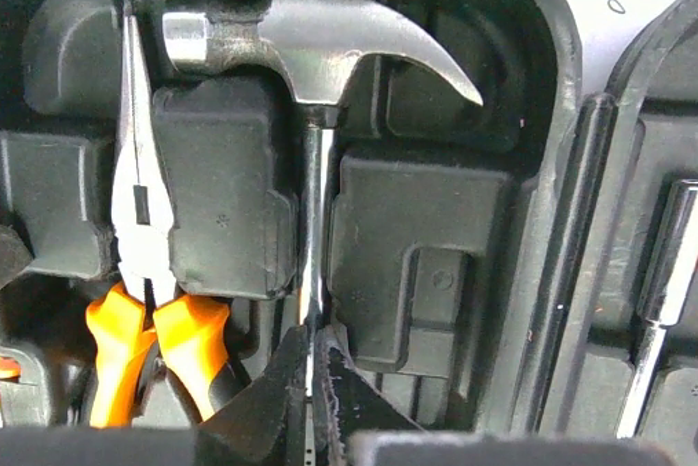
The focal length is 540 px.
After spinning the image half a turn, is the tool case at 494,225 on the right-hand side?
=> no
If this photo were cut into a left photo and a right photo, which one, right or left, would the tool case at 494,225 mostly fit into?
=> right
